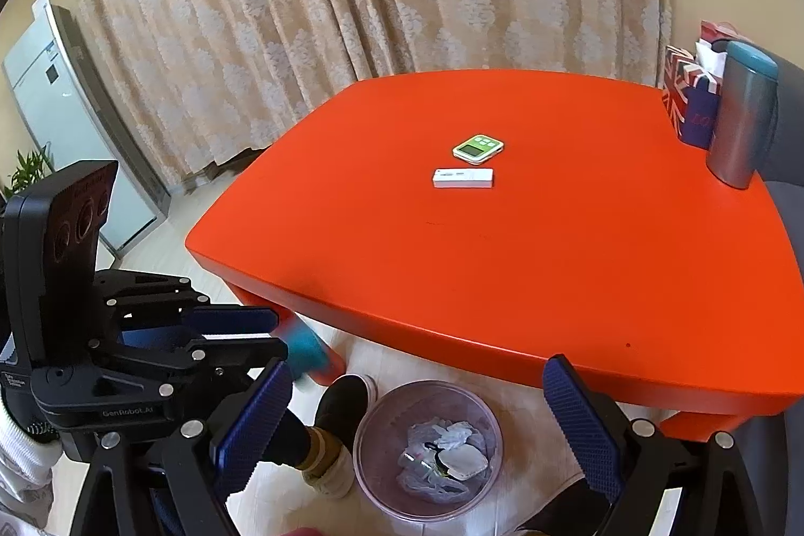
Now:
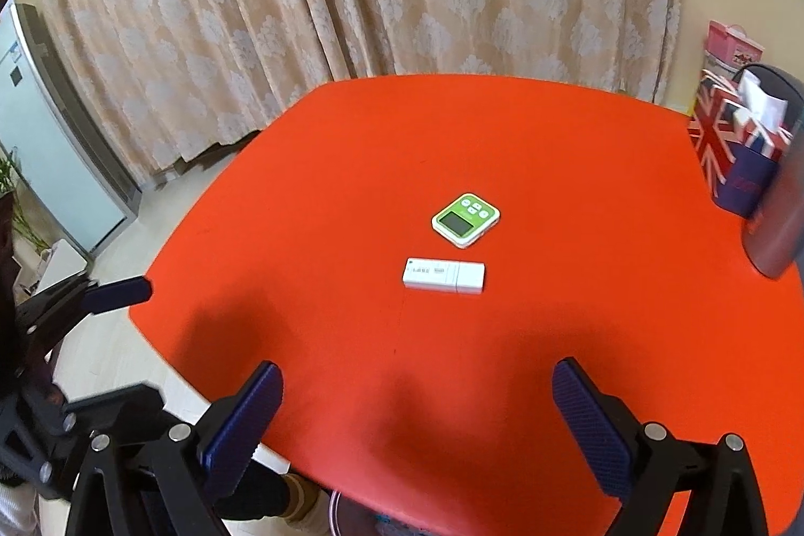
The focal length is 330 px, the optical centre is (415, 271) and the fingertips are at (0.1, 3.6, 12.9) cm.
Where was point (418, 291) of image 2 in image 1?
[444, 189]
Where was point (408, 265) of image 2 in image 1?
[436, 173]
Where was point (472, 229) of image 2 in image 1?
[483, 152]
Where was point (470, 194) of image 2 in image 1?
[481, 134]
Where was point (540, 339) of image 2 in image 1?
[541, 220]
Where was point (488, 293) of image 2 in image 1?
[497, 188]
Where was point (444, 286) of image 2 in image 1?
[464, 182]
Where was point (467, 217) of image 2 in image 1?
[479, 146]
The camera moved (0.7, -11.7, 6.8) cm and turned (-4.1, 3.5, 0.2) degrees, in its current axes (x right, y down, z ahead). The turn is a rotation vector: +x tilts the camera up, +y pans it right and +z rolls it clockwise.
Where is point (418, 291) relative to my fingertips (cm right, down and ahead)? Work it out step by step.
Same point in image 1: (444, 189)
Lens distortion: small
With the camera's turn undone = (444, 189) rotated by (4.1, -3.5, -0.2) degrees = (424, 164)
Parallax in y = 164 - 291 = -127 px
Pixels from centre = 164 - 271 = -107 px
Depth = (focal length * move down - pixels from centre * move ahead) / parallax = (330 * (-11.7) - (-107) * 6.8) / (-127) = (-3861 - (-727.6)) / (-127) = -3133.4 / (-127) = 24.7 cm
Right of the camera = (x - centre x) * depth / focal length = (418 - 415) * 24.7 / 330 = 0.2 cm
Down from the camera = (y - centre y) * depth / focal length = (291 - 271) * 24.7 / 330 = 1.5 cm
Offset = (right, down, depth) - fingertips = (0.2, 1.5, 24.7) - (0.1, 3.6, 12.9) = (0.1, -2.1, 11.8) cm
Would closing now pinch that exact spot? no
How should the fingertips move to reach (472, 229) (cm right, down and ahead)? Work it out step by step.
Same point in image 1: (483, 152)
Lens distortion: too large to triangulate
Depth by eye ~ 25.3 cm
Right of the camera ~ 4.5 cm
Down from the camera ~ -3.3 cm
Offset = (right, down, depth) - fingertips = (4.5, -3.3, 25.3) - (0.1, 3.6, 12.9) = (4.4, -6.9, 12.4) cm
Would closing now pinch that exact spot? no
